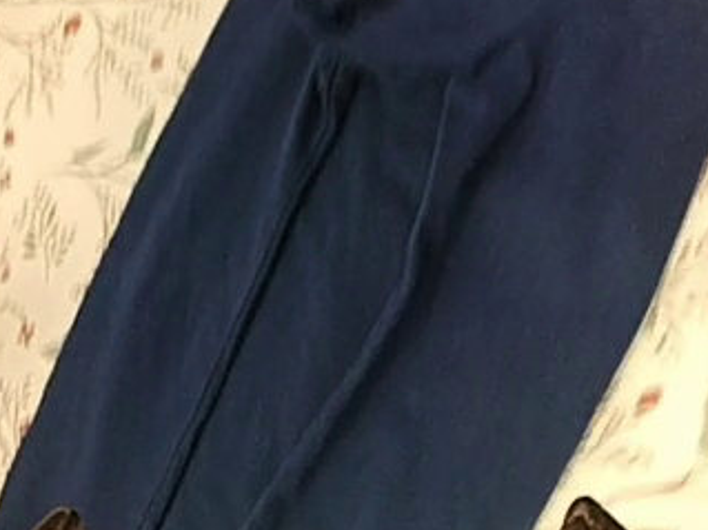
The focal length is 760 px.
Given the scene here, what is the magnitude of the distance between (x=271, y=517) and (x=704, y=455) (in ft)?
0.504

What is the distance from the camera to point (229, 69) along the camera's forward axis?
0.327m

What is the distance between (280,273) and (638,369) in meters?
0.140

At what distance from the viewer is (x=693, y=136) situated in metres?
0.239

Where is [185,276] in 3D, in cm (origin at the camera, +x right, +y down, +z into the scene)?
(-7.1, 0.5, 31.4)

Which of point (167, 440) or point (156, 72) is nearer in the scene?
point (167, 440)

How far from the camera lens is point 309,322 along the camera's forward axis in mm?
289

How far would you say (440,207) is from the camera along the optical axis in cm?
27.2

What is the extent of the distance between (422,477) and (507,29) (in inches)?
6.59

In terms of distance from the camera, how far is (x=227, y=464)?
290mm

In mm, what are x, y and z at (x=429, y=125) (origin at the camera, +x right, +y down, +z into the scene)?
(29, -53, 282)

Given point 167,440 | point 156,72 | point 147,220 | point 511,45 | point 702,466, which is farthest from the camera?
point 156,72

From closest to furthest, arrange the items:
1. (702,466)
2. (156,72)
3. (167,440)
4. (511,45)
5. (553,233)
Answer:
(702,466), (553,233), (511,45), (167,440), (156,72)

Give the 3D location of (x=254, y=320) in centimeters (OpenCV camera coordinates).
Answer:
(-3.9, 2.2, 29.9)

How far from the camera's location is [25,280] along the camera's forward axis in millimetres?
365

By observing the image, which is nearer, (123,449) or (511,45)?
(511,45)

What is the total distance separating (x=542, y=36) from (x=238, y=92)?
133 mm

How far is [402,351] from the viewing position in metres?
0.269

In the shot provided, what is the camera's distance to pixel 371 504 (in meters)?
0.260

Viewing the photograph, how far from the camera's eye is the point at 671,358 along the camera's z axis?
23.4 cm

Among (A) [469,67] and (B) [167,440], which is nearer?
(A) [469,67]

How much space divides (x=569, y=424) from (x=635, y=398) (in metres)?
0.024

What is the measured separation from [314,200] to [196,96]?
8.3 centimetres
